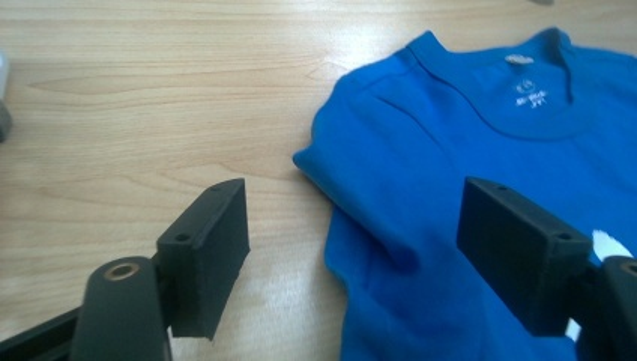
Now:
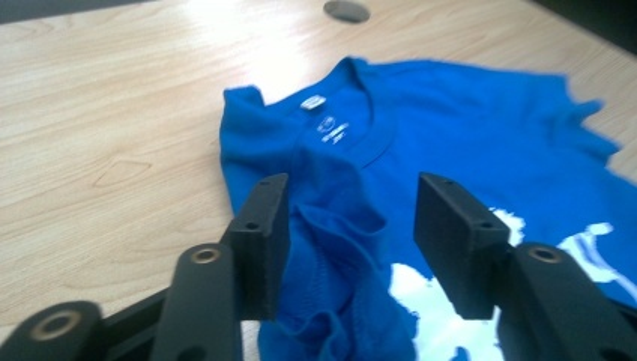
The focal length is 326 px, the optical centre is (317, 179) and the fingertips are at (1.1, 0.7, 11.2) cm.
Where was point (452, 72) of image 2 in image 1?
out of view
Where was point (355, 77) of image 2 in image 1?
[555, 51]
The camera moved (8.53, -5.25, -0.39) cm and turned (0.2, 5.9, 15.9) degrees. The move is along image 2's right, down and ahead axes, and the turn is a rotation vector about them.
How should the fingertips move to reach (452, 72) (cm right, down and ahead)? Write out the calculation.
Same point in image 1: out of view, so can't triangulate
Depth ~ 27.4 cm
Right of the camera ~ 11.5 cm
Down from the camera ~ -9.0 cm
From the fingertips = (right, down, depth) - fingertips = (11.5, -9.0, 27.4) - (1.1, 0.7, 11.2) = (10.4, -9.7, 16.2) cm
Between the fingers? no
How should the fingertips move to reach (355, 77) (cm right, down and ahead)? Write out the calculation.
Same point in image 1: (555, 51)
Lens distortion: small
Without the rotation = (555, 51) rotated by (-0.2, -5.9, -15.9) degrees = (467, 8)
Shift in x = 467 - 355 = 112 px
Pixels from centre = 467 - 317 = 150 px
Depth = (focal length * move right - pixels from centre * move ahead) / shift = (326 * 8.53 - 150 * (-0.39)) / 112 = (2780.78 - (-58.5)) / 112 = 2839.28 / 112 = 25.4 cm
Right of the camera = (x - centre x) * depth / focal length = (355 - 317) * 25.4 / 326 = 3.0 cm
Down from the camera = (y - centre y) * depth / focal length = (77 - 179) * 25.4 / 326 = -7.9 cm
From the fingertips = (right, down, depth) - fingertips = (3.0, -7.9, 25.4) - (1.1, 0.7, 11.2) = (1.9, -8.6, 14.2) cm
Between the fingers? no
